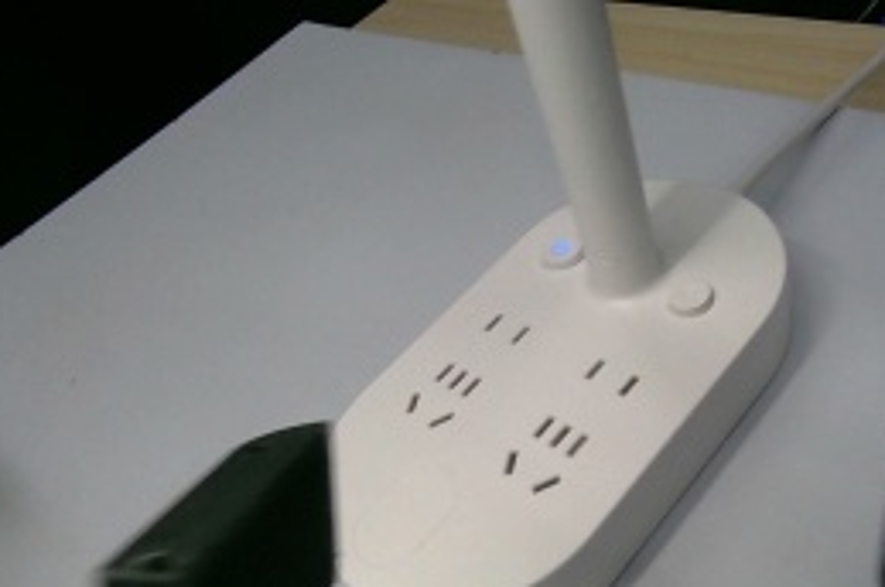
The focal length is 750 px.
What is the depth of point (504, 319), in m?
0.247
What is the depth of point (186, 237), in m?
0.404
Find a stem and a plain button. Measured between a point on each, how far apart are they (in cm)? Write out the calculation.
Stem: at (589, 138), depth: about 19.4 cm
Plain button: at (691, 298), depth: about 22.5 cm
Offset in the image plane: about 5.0 cm
Depth offset = 22.5 - 19.4 = 3.1 cm
Distance = sqrt(offset in the image plane^2 + depth offset^2) = sqrt(5.0^2 + 3.1^2) = 5.9 cm
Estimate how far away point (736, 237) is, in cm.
24.0
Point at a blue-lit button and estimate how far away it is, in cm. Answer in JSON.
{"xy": [558, 254], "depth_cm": 25.5}
